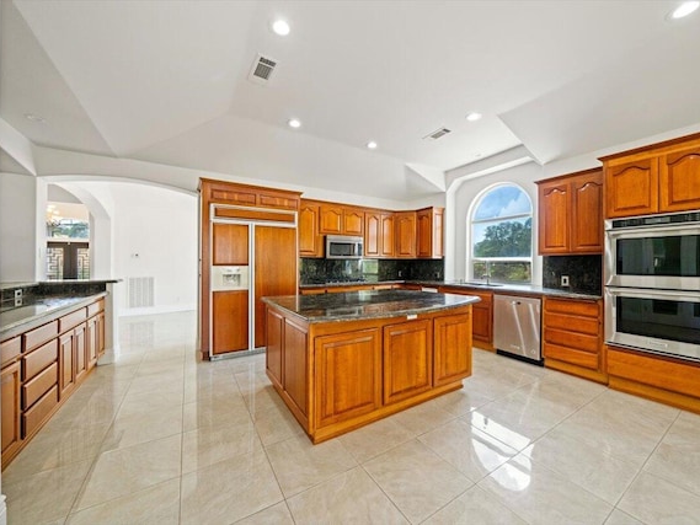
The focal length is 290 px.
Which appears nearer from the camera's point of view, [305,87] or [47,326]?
[47,326]

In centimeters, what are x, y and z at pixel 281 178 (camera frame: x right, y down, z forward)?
(-113, -142, 493)

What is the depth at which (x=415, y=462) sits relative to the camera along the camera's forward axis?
1.84 metres

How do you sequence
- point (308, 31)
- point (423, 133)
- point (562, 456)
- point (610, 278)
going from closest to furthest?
point (562, 456) < point (308, 31) < point (610, 278) < point (423, 133)

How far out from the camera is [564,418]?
2.29 metres

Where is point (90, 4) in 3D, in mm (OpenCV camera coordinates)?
(-1608, -1617, 1898)

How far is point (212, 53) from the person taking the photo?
255cm

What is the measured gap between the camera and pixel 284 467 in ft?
6.03

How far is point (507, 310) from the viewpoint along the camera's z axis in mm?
3799

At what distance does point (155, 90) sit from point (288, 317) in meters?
2.52

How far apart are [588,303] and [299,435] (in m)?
3.26

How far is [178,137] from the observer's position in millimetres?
3837

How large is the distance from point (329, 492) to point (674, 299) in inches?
130

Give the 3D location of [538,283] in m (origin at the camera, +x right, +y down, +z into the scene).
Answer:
(2.88, 0.31, 4.18)

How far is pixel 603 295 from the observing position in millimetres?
2901

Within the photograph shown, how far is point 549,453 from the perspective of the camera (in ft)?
6.15

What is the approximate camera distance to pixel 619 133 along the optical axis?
3.11 metres

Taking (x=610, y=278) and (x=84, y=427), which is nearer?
(x=84, y=427)

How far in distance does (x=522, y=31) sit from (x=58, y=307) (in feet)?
14.5

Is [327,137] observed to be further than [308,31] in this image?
Yes

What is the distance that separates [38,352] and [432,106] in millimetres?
4257

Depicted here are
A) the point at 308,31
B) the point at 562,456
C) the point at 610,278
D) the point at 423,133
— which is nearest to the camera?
the point at 562,456

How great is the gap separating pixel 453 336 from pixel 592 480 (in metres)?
1.33
